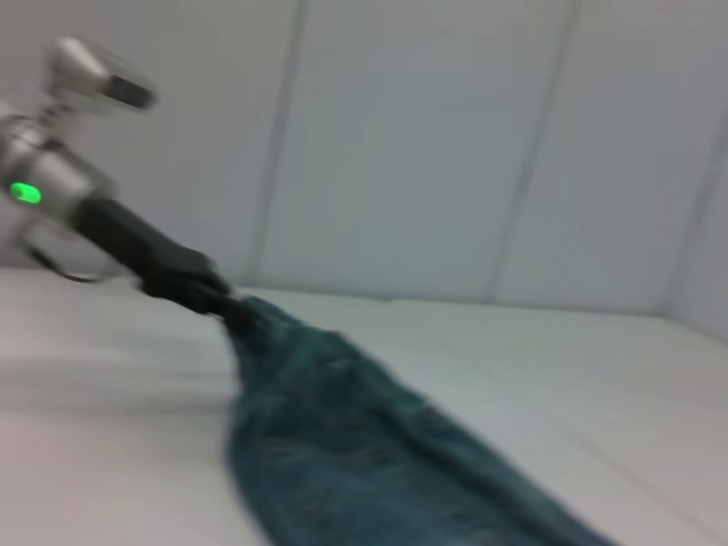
more distant of the denim at (341, 444) / the spot at pixel (385, 96):
the spot at pixel (385, 96)
more distant of the spot at pixel (478, 124) / the spot at pixel (470, 365):
the spot at pixel (478, 124)
more distant of the spot at pixel (162, 113) / the spot at pixel (133, 477):
the spot at pixel (162, 113)
more distant of the spot at pixel (377, 79) / the spot at pixel (639, 524):
the spot at pixel (377, 79)
est. distance the denim at (341, 444) to the spot at pixel (478, 124):
57.0 cm
